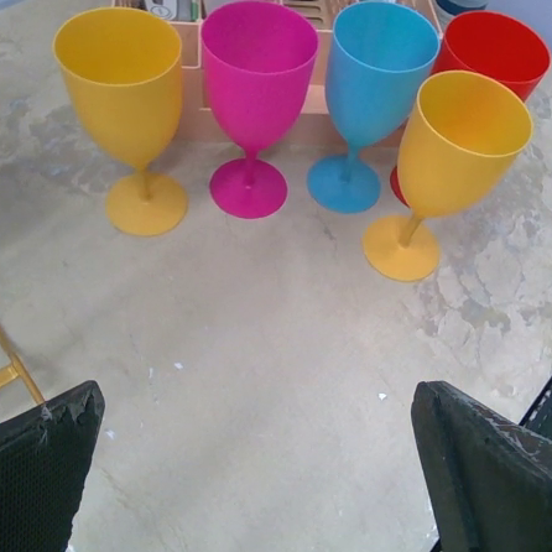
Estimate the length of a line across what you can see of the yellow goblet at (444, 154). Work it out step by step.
Real size ≈ 18.3 cm
Opposite edges: (368, 259), (497, 82)
Apparent size = √((497 − 368)² + (259 − 82)²) = 219 px
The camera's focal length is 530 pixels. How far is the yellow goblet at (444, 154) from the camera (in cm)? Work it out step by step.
Distance from the camera = focal length × real size / apparent size = 530 × 18.3 / 219 = 44.3 cm
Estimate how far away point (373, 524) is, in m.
0.382
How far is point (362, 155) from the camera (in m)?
0.559
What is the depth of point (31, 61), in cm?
56.9
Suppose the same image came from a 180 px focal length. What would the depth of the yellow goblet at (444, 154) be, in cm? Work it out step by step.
Distance from the camera = focal length × real size / apparent size = 180 × 18.3 / 219 = 15.0 cm
